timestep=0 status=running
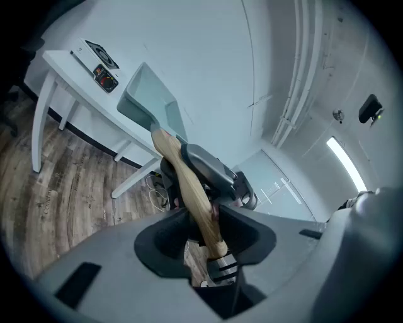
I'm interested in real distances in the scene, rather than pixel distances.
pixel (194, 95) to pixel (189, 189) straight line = 114 cm
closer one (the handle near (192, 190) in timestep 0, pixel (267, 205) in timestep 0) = The handle near (192, 190) in timestep 0
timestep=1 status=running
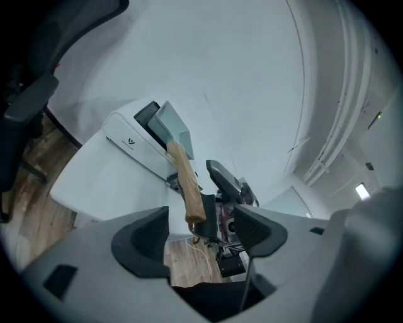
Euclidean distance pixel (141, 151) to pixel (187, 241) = 157 cm
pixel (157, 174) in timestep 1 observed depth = 27 cm
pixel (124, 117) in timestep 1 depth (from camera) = 14 cm
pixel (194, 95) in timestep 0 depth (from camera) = 94 cm
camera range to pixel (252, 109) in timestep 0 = 150 cm
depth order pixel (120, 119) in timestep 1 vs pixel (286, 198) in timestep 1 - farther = Pixel (286, 198) in timestep 1
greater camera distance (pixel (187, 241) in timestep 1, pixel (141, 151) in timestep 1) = Pixel (187, 241) in timestep 1
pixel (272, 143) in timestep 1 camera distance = 102 cm
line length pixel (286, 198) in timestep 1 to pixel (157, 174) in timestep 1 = 300 cm
